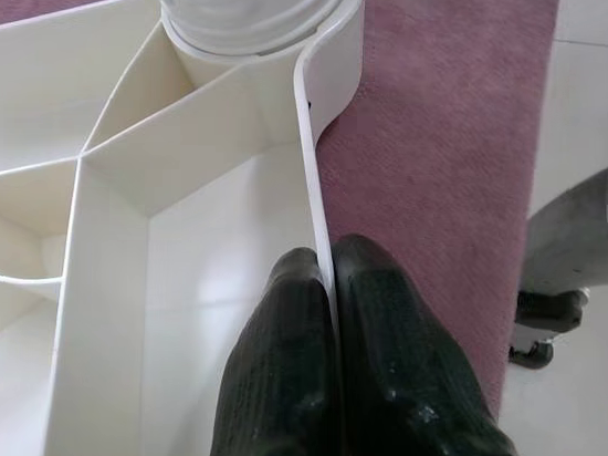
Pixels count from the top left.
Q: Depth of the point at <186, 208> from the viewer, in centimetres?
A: 16.4 cm
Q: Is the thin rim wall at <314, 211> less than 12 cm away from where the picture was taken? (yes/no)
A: yes
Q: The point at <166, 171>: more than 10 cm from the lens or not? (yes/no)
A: yes
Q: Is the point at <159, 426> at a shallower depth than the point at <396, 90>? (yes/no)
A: yes
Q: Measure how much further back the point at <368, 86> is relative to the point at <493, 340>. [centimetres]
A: 4.3 cm
